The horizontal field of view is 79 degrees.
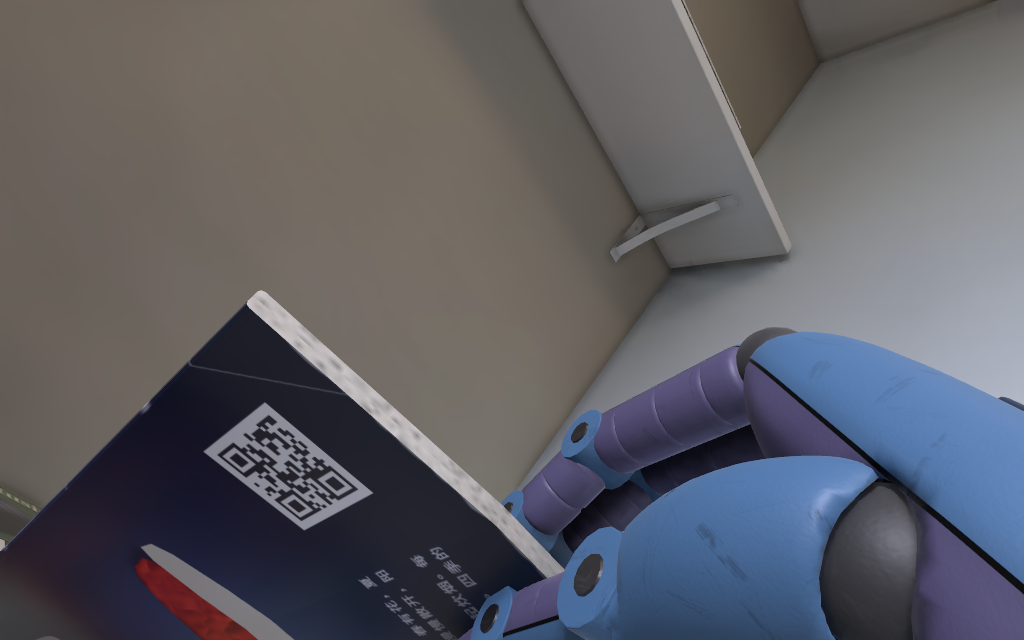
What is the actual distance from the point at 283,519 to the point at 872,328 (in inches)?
33.28

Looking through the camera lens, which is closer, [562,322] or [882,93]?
[562,322]

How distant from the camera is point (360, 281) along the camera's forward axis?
32.28 inches

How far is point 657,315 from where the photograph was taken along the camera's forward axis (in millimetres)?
1138

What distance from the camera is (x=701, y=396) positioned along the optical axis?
0.138 metres

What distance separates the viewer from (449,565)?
0.505ft

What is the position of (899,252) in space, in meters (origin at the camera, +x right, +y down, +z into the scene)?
(0.562, -0.098, 0.904)

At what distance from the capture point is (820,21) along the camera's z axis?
1.606 meters

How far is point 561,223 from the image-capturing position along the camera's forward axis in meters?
1.052

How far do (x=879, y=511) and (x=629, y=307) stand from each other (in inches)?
42.91

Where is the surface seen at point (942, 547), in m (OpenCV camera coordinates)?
(0.046, 0.025, 0.067)

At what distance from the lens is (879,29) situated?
5.057 ft

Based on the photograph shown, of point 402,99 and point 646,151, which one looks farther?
point 646,151

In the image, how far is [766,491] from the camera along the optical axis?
85mm

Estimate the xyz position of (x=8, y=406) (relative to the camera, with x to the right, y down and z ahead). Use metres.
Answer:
(-0.477, 0.082, 0.591)

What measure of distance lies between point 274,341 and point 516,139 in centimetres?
92.2

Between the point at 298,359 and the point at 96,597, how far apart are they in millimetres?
167

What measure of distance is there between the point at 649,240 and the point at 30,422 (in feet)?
3.191

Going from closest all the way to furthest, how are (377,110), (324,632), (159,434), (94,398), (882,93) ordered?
(159,434) → (324,632) → (94,398) → (377,110) → (882,93)

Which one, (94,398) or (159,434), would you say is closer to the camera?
(159,434)

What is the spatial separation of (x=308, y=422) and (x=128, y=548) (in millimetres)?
105

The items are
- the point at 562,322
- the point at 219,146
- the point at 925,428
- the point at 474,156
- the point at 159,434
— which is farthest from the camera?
the point at 562,322

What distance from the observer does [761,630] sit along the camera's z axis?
82mm
